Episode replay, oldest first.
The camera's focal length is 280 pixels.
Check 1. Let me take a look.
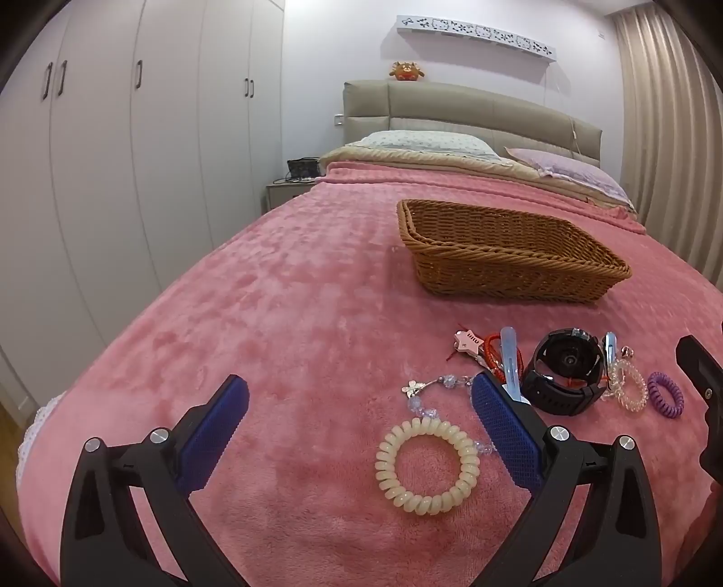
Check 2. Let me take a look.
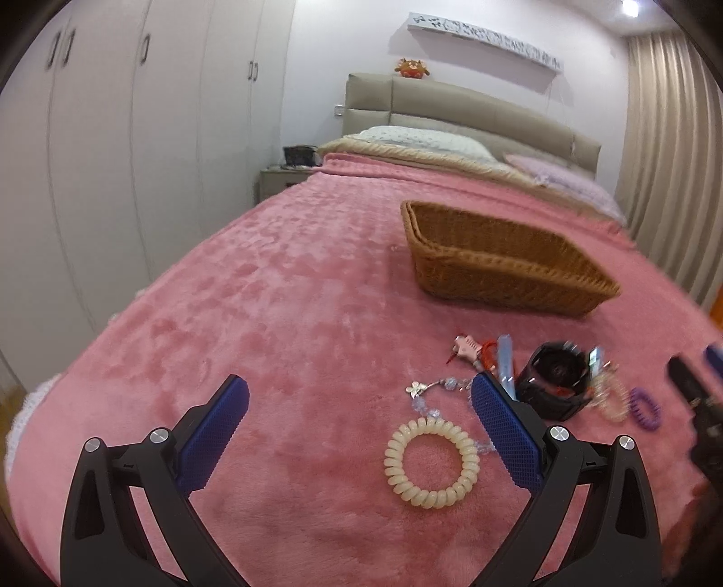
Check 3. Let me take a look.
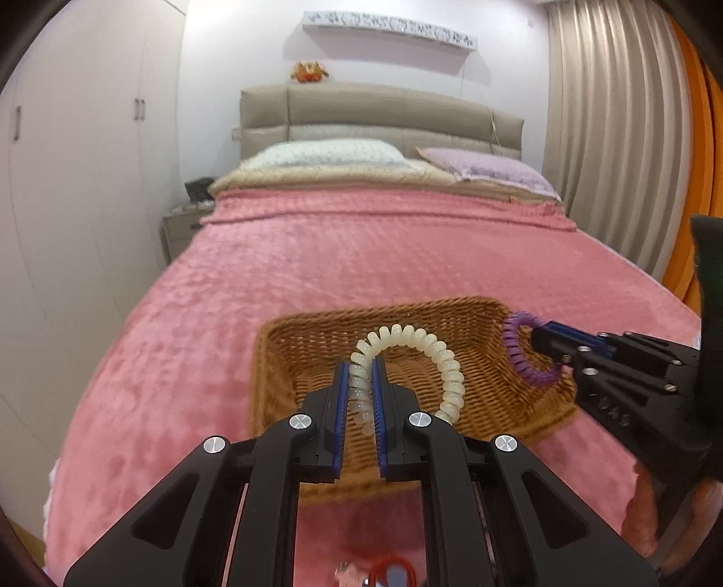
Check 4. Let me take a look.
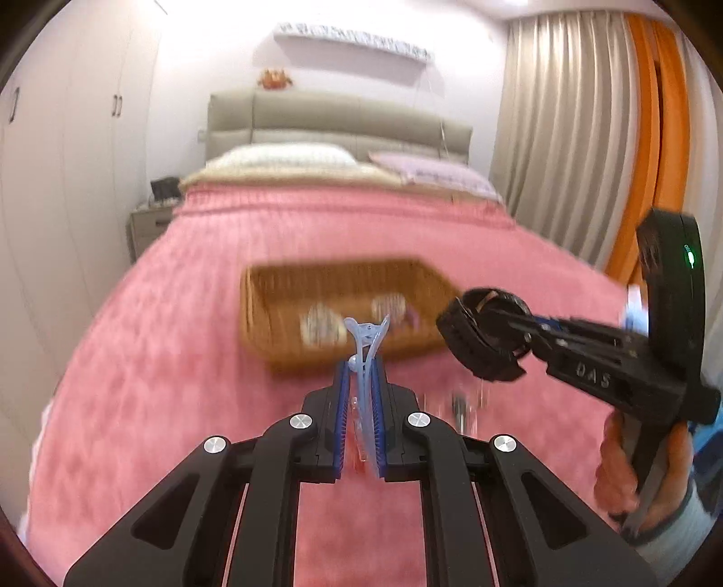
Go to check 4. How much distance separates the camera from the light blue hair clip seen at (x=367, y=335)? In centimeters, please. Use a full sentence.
The distance between the lens and the light blue hair clip seen at (x=367, y=335) is 14.2 centimetres.
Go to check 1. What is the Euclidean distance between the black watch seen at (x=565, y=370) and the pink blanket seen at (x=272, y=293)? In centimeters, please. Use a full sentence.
The estimated distance from the pink blanket seen at (x=272, y=293) to the black watch seen at (x=565, y=370) is 27.6 centimetres.
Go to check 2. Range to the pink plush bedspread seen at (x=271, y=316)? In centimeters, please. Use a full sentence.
The camera's distance to the pink plush bedspread seen at (x=271, y=316) comes out to 22.8 centimetres.
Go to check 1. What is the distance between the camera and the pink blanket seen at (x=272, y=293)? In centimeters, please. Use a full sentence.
The camera is separated from the pink blanket seen at (x=272, y=293) by 27.1 centimetres.
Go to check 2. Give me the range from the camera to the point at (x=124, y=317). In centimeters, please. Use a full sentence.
The distance between the lens and the point at (x=124, y=317) is 19.4 centimetres.
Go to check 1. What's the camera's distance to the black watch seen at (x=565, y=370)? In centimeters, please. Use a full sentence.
The black watch seen at (x=565, y=370) sits 17.1 centimetres from the camera.
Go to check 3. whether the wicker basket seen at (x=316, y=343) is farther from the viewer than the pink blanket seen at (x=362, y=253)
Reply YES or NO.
NO
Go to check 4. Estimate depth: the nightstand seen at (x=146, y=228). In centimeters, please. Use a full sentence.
Seen from the camera, the nightstand seen at (x=146, y=228) lies at a depth of 127.0 centimetres.
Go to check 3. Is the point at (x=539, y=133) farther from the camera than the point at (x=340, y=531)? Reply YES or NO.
YES
